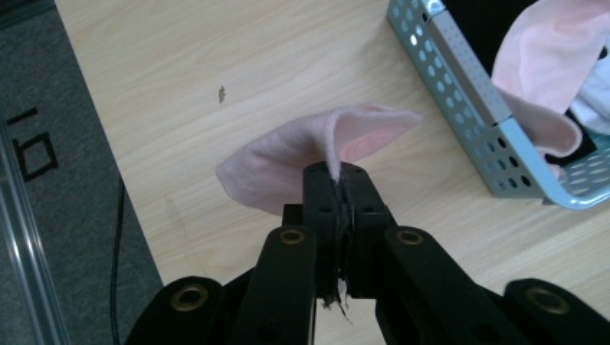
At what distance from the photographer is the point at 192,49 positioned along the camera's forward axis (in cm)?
29.0

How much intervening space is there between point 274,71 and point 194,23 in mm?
90

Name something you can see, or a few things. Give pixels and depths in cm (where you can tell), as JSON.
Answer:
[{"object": "blue basket", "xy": [461, 79], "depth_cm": 20.1}, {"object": "pink cloth", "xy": [288, 163]}]

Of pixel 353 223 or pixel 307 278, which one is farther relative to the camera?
pixel 353 223

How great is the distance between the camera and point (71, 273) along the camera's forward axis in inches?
36.22

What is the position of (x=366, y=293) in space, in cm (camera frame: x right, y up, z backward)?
(1.6, -3.2, -8.2)

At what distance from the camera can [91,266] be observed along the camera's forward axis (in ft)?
3.013

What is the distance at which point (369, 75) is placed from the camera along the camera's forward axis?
0.279 meters

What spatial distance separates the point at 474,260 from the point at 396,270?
9.07 inches

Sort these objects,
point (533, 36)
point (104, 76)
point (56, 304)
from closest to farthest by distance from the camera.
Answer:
1. point (533, 36)
2. point (104, 76)
3. point (56, 304)

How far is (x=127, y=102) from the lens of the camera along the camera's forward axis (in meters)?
0.287

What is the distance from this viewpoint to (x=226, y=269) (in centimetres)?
26.4

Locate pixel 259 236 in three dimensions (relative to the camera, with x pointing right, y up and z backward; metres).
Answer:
(-0.039, -0.054, -0.266)

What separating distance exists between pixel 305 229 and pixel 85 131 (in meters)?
1.137

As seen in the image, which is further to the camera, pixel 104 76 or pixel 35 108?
pixel 35 108

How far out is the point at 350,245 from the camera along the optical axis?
0.085 meters

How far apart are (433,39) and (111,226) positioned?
101.2 cm

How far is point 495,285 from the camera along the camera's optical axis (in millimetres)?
254
